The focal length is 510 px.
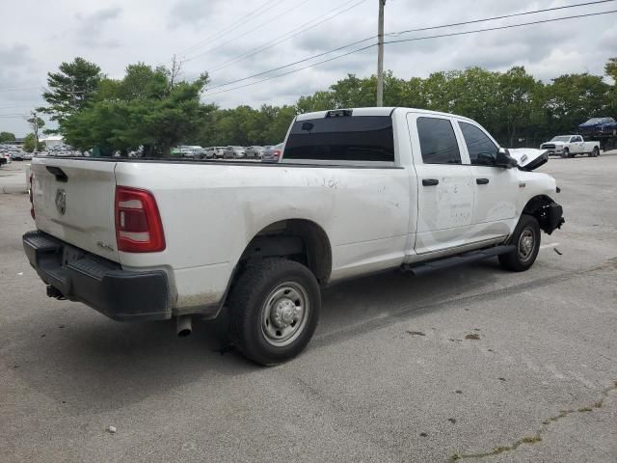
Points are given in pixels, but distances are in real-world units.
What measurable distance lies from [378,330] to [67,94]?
79.8 meters

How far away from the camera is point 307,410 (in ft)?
10.5

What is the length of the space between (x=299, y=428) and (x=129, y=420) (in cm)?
102

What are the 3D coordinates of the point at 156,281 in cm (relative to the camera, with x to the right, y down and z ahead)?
(-91, 30, 307)

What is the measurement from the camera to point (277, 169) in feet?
12.1

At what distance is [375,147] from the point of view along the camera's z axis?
4.98 metres

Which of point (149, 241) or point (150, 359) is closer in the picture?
point (149, 241)

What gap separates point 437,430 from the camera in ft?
9.74

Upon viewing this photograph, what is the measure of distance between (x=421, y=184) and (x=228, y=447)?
292cm

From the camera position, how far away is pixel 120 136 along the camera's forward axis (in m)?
27.1

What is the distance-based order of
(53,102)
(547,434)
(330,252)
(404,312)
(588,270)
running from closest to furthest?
(547,434) < (330,252) < (404,312) < (588,270) < (53,102)

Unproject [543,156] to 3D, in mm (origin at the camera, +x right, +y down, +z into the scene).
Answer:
(3054, -972, 6668)

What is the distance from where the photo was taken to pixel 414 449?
2793mm

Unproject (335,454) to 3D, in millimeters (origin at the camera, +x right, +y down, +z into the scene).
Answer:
(146, 1189, 2730)

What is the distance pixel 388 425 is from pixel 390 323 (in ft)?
5.79

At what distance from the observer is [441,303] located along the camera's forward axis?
5.35 metres

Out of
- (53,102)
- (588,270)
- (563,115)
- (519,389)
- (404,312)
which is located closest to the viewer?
(519,389)

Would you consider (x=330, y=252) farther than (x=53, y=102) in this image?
No

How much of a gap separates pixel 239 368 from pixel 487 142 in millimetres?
3920

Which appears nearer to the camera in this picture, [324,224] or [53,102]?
[324,224]

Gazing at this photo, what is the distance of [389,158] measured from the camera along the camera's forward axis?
190 inches

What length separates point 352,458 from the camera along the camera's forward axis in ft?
8.86

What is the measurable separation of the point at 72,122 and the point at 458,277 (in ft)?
91.0
